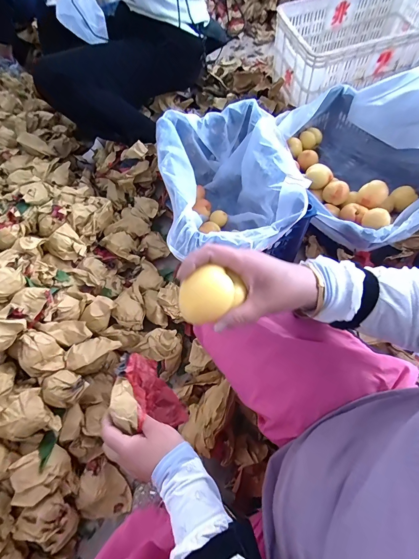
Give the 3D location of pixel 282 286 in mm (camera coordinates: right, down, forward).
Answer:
(74, 8, 288)

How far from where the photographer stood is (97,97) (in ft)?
2.877

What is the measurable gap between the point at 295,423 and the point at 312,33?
1345 millimetres

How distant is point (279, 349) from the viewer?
1.309 ft

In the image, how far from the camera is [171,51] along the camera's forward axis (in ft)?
3.026

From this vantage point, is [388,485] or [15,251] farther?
[15,251]

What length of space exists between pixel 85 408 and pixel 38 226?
51.3 cm

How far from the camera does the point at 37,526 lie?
1.708ft

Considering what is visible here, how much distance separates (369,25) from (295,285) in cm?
135.7

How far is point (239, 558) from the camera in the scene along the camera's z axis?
27.5 centimetres

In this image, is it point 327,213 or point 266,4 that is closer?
point 327,213

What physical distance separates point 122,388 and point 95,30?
3.704ft

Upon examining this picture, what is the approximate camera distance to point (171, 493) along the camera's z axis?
1.055 ft

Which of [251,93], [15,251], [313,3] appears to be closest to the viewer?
[15,251]

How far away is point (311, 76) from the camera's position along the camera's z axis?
3.000 ft

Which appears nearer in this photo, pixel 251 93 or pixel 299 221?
pixel 299 221

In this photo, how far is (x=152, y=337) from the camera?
0.705 m

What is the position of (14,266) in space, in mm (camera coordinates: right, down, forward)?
(-469, -31, 676)

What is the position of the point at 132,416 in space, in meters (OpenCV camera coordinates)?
(-0.102, 0.181, 0.373)

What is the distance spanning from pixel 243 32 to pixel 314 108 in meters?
0.896

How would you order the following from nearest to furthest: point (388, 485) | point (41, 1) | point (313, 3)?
point (388, 485) < point (313, 3) < point (41, 1)

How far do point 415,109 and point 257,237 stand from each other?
573 millimetres

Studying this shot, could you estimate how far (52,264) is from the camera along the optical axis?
29.77 inches
